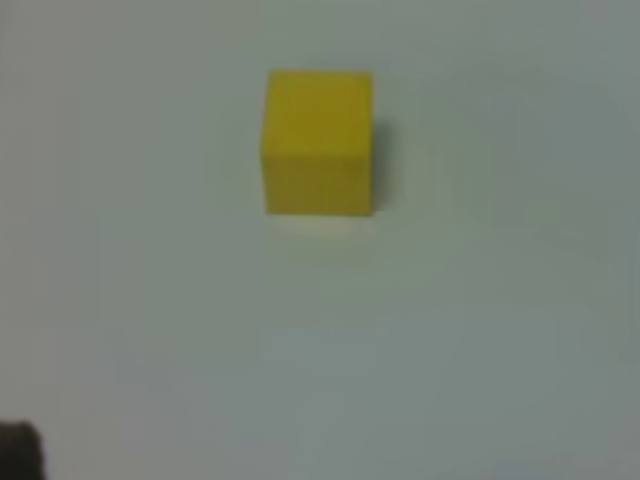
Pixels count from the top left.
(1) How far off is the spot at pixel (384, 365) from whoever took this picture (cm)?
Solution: 37.8
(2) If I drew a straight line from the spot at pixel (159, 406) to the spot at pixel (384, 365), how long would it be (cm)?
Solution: 7.6
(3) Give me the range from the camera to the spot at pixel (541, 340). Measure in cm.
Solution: 38.2
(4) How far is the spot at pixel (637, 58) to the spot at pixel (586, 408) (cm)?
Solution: 16.7
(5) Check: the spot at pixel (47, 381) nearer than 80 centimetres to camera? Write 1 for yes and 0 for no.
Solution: 1
